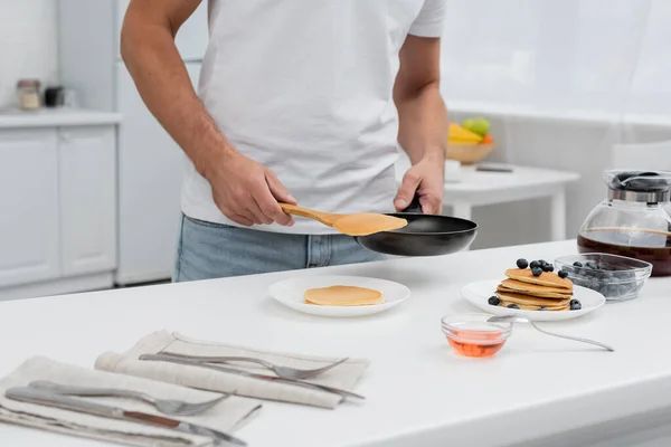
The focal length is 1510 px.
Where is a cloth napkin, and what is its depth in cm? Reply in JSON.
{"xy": [232, 380], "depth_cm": 169.4}
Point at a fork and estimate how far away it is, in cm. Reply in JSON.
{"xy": [129, 393], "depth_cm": 163.4}
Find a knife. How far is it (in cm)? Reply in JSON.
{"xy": [246, 374], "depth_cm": 172.5}
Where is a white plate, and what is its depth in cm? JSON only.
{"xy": [490, 288], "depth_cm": 216.1}
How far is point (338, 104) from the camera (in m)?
2.400
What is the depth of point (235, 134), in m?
2.424
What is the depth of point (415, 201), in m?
2.444
